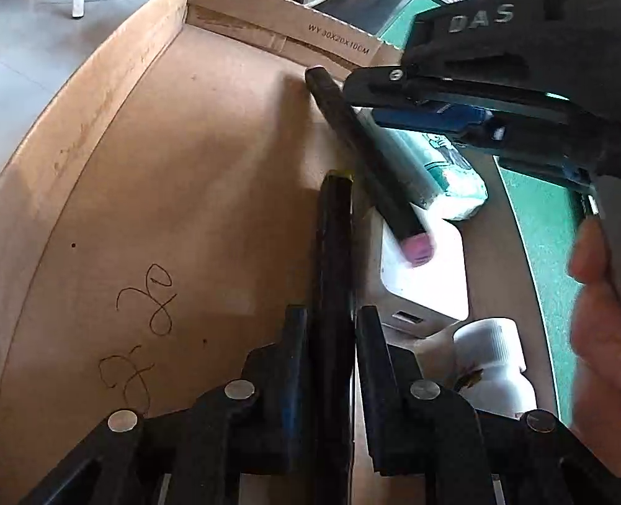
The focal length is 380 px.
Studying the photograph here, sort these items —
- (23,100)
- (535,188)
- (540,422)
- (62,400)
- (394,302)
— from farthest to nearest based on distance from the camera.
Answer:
(23,100), (535,188), (394,302), (62,400), (540,422)

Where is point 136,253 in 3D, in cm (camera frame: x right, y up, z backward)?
(-6.3, -0.1, -12.8)

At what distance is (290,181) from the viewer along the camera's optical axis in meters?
0.18

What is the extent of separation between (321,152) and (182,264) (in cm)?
9.8

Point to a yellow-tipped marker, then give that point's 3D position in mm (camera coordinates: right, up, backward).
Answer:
(332, 319), at (7, -21, -121)

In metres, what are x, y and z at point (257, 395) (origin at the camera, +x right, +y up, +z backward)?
(-0.012, -0.031, -0.079)

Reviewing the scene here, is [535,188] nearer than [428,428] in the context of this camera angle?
No

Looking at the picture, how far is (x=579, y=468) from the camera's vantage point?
0.05m

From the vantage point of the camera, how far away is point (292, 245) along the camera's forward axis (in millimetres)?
158

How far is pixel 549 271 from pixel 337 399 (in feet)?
0.70

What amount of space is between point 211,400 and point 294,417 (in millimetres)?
18

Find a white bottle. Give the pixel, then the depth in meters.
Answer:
[491,363], 0.130 meters

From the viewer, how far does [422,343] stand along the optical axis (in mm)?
157

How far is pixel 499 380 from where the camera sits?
122 millimetres

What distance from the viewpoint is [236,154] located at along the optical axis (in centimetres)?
17.0

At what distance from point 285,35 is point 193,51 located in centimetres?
6.1

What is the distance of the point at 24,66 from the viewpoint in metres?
1.09

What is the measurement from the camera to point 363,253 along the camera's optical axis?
0.489 feet

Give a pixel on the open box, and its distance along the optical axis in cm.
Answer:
(100, 170), 13.6 cm
